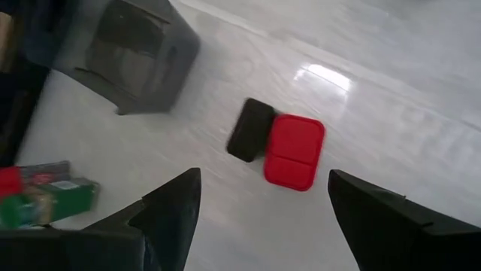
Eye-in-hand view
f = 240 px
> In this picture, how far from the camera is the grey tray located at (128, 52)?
36.3 centimeters
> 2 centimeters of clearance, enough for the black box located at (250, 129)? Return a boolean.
false
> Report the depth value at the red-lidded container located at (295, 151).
22.1 centimeters
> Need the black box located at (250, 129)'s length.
5.7 centimeters
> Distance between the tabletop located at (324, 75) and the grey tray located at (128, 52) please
28.4 centimeters
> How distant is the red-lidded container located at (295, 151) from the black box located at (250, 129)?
4.7 centimeters
